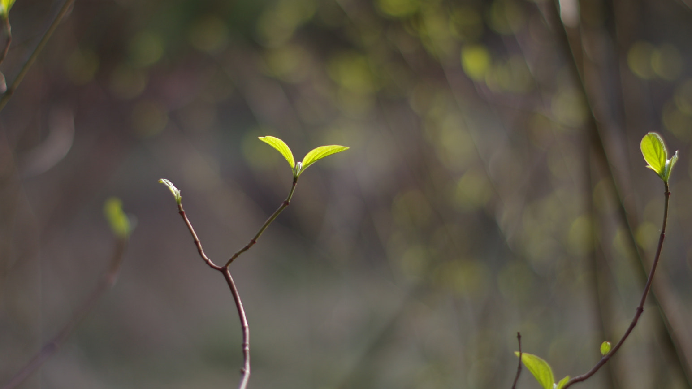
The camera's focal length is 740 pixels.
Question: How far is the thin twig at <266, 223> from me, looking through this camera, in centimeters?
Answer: Estimated at 29.2 cm.

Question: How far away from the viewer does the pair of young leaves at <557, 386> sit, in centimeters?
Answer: Approximately 32.7 cm.

